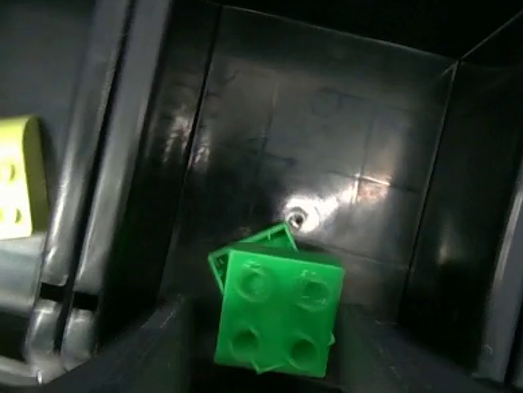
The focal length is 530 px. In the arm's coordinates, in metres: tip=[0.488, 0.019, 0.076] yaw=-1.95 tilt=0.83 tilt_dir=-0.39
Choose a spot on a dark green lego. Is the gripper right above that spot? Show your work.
Dark green lego: pixel (281, 299)
Where the gripper would land: (263, 314)
Error right in the picture ≈ 0.005 m
Error up in the picture ≈ 0.004 m
Picture right, in the arm's axes = (cos(yaw), sin(yaw)) = (cos(-1.95), sin(-1.95)) = (-0.370, -0.929)
Picture up, in the arm's axes = (-sin(yaw), cos(yaw)) = (0.929, -0.370)
Move = error right × picture right + error up × picture up = 0.005 × (-0.370, -0.929) + 0.004 × (0.929, -0.370) = (0.002, -0.006) m
Goal = tip + move = (0.488, 0.019) + (0.002, -0.006) = (0.490, 0.013) m
Length of the move = √(0.002² + (-0.006)²) = 0.006 m
Lined up (within 0.02 m)? 0.006 < 0.02, so yes
